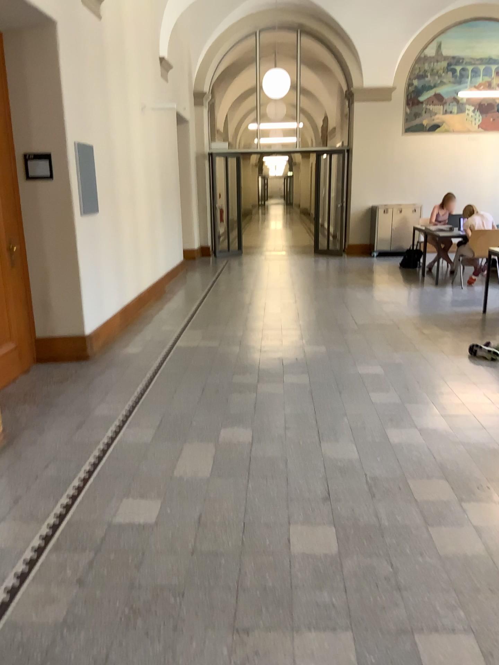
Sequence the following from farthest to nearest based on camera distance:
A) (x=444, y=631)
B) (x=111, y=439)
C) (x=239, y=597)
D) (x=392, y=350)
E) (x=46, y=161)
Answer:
(x=392, y=350) → (x=46, y=161) → (x=111, y=439) → (x=239, y=597) → (x=444, y=631)

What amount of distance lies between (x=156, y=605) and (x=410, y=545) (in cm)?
105

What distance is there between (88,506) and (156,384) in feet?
5.44

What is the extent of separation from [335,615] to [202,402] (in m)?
2.08

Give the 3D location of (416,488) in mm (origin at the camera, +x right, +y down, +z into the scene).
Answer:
(823, 803, 2723)

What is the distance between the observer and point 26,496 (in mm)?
2725

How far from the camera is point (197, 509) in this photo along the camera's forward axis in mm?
2584

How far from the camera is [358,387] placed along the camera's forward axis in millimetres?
4086

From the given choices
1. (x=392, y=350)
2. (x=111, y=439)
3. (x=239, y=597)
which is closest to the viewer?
(x=239, y=597)

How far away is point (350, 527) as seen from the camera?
7.96 feet

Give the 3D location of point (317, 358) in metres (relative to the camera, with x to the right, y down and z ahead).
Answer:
(0.58, 0.28, 4.72)

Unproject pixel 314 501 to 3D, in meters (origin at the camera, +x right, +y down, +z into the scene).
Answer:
(0.31, 0.84, 2.63)

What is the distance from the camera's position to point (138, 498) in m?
2.67

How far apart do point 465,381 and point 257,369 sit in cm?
160

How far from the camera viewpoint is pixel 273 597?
2023 millimetres

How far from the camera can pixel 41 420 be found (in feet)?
11.8

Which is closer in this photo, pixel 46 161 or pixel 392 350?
pixel 46 161

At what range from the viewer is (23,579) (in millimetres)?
2131

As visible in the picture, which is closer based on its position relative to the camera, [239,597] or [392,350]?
[239,597]

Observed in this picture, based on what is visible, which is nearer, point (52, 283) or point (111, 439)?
point (111, 439)

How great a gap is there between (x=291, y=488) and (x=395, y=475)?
0.55 m

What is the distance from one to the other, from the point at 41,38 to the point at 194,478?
3.50m

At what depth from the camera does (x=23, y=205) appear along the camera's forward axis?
4500 mm
